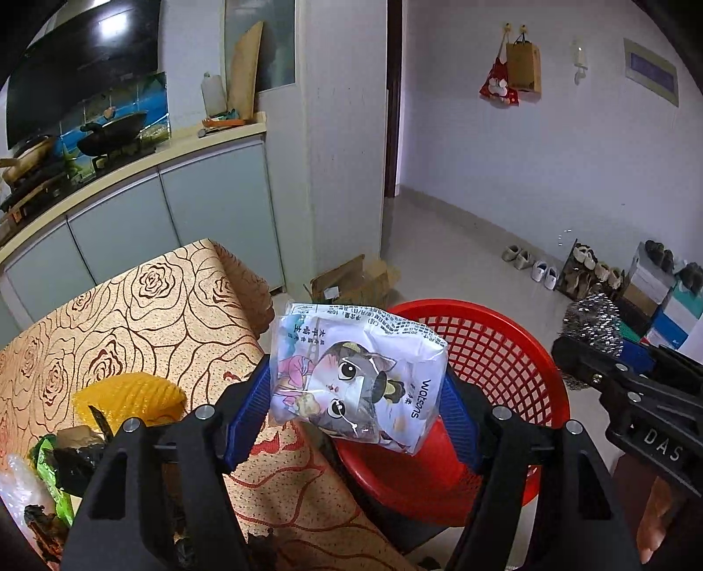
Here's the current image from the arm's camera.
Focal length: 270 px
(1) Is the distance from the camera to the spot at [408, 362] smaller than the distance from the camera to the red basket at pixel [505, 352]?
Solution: Yes.
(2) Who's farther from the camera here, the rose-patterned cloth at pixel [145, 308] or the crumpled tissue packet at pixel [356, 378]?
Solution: The rose-patterned cloth, I'd say.
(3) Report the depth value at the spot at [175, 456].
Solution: Close to 5.7 centimeters.
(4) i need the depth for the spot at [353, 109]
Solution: Estimated at 66.8 centimeters.
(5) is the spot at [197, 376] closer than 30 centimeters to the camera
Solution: Yes.
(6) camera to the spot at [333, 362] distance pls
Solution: 10.3 centimeters or so.
